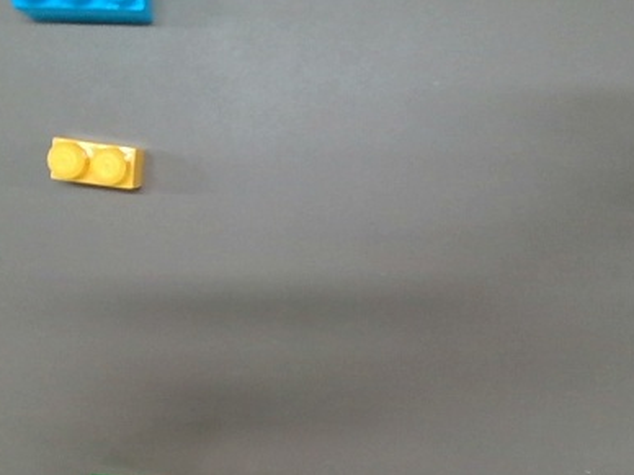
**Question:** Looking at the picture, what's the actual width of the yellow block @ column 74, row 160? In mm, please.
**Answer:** 30

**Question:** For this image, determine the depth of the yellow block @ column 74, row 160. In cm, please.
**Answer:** 46.2

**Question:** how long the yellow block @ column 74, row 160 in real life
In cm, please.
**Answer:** 6.8

